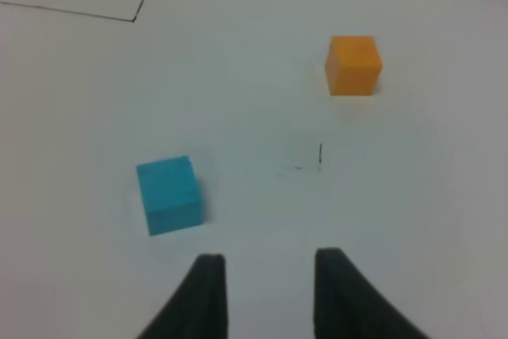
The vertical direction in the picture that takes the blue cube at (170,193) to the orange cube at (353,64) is up.
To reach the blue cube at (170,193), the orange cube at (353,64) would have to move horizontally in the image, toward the left.
